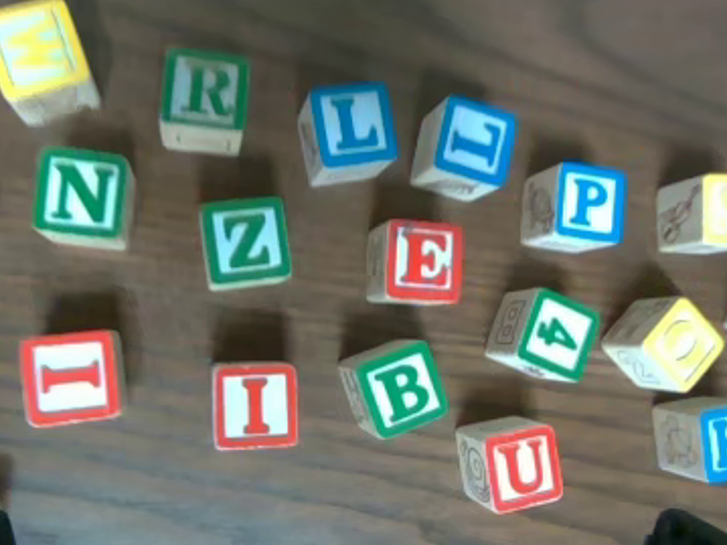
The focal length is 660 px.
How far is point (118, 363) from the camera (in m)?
0.242
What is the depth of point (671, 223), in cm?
29.7
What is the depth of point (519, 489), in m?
0.258
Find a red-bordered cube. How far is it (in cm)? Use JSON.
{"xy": [254, 387], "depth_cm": 23.8}
